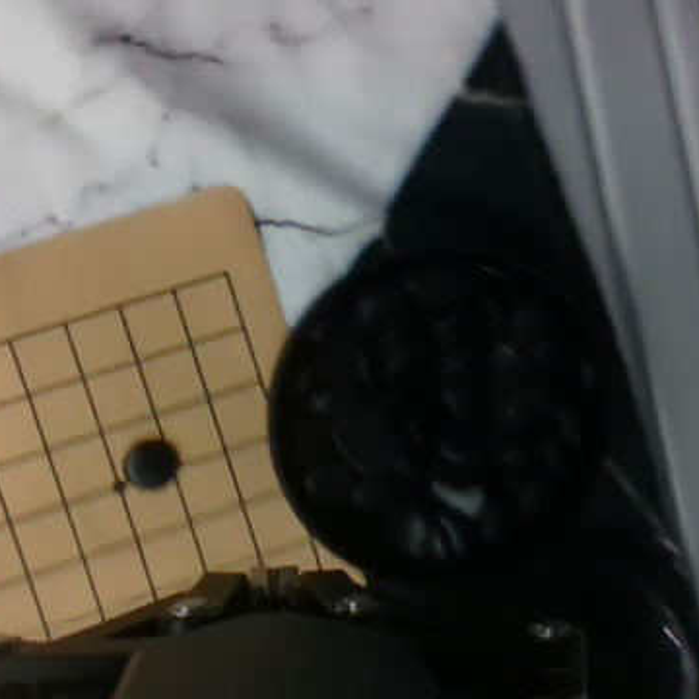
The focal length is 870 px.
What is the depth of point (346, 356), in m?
0.33
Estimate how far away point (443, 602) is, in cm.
37.0
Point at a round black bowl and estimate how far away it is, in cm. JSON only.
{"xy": [437, 424], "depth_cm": 33.1}
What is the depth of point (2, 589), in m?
0.36
